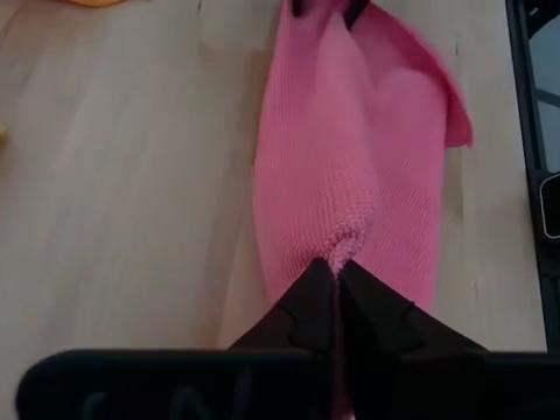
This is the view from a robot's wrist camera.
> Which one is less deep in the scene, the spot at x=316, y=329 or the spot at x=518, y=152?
the spot at x=316, y=329
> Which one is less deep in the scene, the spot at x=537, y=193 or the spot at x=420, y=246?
the spot at x=420, y=246
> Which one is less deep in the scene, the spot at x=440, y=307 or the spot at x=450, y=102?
the spot at x=440, y=307
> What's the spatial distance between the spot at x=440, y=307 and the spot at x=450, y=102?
13.2 cm
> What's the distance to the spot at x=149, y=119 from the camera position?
20.2 cm
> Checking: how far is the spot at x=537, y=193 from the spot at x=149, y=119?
25.1 cm
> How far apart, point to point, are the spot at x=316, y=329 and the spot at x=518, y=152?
27.0 cm
